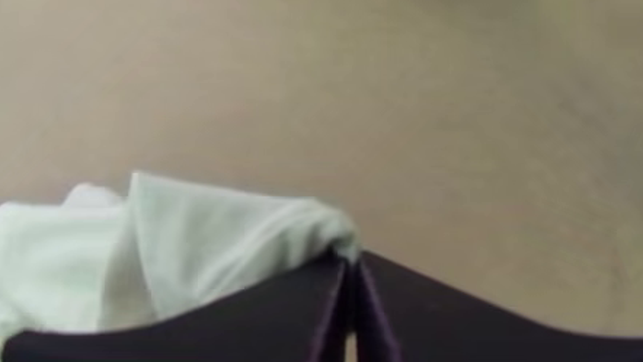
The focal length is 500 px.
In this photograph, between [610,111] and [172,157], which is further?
[610,111]

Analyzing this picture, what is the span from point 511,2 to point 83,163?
1.299 feet

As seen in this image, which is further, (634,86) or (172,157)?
(634,86)

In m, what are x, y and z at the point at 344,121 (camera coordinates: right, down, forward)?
(0.016, -0.043, 0.358)

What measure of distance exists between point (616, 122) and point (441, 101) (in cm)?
16.0

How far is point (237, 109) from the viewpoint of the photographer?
35.7 cm

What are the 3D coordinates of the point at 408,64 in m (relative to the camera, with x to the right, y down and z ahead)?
(0.068, -0.092, 0.385)

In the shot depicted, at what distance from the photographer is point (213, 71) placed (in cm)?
37.1

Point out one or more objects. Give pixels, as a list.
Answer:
- t-shirt (50, 269)

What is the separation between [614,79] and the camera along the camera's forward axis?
396mm

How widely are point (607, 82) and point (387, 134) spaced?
220 mm

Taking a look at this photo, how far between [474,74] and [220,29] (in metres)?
0.21

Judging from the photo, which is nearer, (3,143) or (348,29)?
(3,143)

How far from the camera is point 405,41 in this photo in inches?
15.59

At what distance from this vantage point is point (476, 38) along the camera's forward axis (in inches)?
15.87

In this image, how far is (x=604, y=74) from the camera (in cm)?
39.7

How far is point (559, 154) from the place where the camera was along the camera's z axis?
1.167 ft

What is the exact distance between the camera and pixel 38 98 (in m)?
0.35
